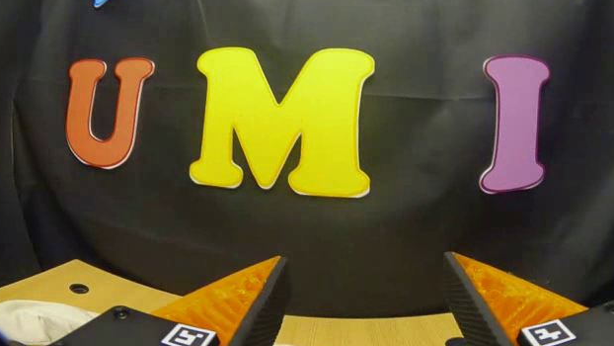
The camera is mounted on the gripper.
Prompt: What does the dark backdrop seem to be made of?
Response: It seems to be made of black fabric, with visible creases and folds.

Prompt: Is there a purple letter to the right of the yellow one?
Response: Yes, there is a purple letter to the right of the yellow one.

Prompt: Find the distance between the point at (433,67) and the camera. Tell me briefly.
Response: About 51.8 centimeters.

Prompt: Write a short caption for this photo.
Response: Colourful cut-out letters hang on a dark backdrop above a gripper's open fingers.

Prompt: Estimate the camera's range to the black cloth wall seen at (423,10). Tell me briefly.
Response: Estimated at 51.2 centimeters.

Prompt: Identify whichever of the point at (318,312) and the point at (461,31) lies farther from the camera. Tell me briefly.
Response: The point at (318,312), by depth.

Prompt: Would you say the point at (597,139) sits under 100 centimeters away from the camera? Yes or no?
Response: Yes.

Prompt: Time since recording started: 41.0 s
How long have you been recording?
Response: 41.0 seconds.

